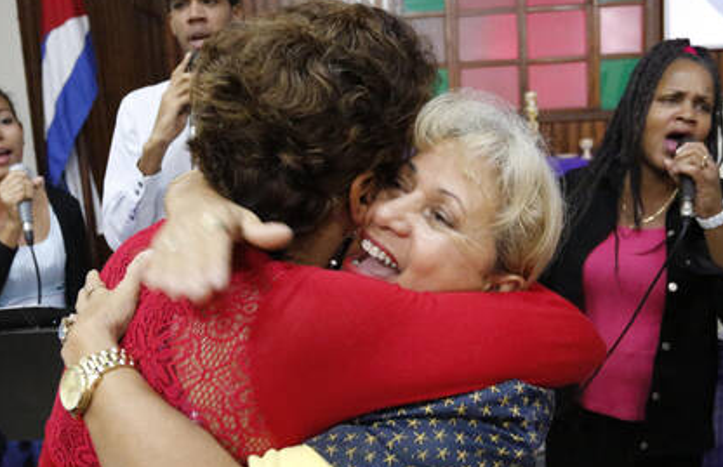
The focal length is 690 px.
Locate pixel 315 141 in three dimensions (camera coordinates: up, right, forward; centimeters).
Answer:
(10, -5, 72)

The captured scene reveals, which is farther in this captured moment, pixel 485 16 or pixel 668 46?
pixel 485 16

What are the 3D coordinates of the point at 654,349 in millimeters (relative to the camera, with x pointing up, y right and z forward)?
(-303, 763, 1753)

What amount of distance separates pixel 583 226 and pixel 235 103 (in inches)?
54.2

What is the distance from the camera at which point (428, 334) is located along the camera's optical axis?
71 cm

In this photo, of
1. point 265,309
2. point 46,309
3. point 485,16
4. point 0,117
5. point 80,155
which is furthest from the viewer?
point 485,16

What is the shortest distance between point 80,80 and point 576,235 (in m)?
3.40

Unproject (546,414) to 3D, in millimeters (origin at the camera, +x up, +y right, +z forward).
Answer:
(-207, 212, 775)

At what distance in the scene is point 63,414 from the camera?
0.91 meters

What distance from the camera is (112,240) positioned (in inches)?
91.1

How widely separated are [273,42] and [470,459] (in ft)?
1.55

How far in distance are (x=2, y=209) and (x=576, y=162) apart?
9.48ft

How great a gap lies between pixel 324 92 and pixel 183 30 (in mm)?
1961

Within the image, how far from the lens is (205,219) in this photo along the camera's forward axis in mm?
706

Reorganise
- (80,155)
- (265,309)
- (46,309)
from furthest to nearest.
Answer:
(80,155)
(46,309)
(265,309)

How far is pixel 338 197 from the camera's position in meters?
0.80

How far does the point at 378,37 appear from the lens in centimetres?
76

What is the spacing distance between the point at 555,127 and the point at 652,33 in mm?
1243

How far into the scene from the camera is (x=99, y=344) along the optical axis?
798 mm

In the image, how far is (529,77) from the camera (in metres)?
6.79

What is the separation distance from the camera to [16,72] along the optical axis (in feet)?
13.8

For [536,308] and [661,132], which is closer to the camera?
[536,308]

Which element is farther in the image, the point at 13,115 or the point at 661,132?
the point at 13,115
